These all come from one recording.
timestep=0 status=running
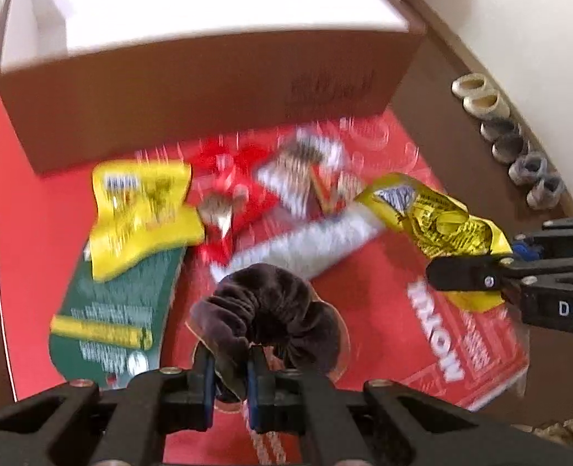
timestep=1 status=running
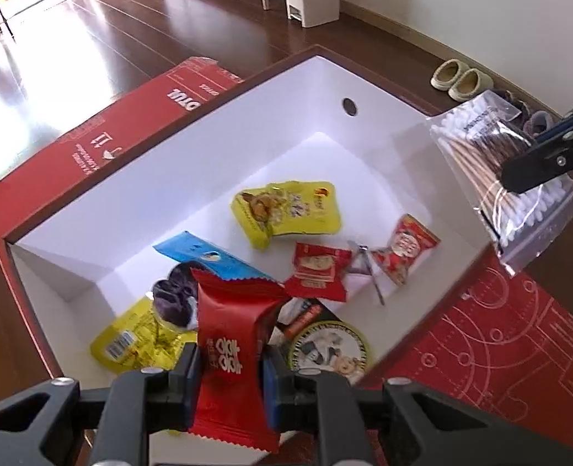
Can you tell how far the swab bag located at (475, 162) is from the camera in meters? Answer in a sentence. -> The depth is 0.212m.
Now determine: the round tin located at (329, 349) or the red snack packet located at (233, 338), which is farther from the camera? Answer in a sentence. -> The round tin lies farther out.
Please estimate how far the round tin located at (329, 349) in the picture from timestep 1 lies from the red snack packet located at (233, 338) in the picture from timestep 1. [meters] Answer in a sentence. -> That's roughly 0.198m.
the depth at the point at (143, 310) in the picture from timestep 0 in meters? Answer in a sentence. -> I'd estimate 0.237m.
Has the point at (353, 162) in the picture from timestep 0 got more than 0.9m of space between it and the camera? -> no
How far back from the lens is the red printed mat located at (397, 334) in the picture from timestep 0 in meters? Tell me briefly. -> 0.305m from the camera.
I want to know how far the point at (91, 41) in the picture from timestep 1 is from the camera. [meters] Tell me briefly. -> Depth: 2.186m.
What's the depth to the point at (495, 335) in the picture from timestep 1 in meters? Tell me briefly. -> About 0.326m.
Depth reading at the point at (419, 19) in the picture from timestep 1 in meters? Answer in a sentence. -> The camera is 1.751m from the point at (419, 19) in the picture from timestep 1.
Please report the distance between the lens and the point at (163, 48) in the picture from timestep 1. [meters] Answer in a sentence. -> It's roughly 1.991m from the lens.
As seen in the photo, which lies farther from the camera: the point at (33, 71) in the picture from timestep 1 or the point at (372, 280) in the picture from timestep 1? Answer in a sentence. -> The point at (33, 71) in the picture from timestep 1 is further away.
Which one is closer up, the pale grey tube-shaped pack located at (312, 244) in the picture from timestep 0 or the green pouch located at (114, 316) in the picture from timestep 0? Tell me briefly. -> Going with the green pouch.
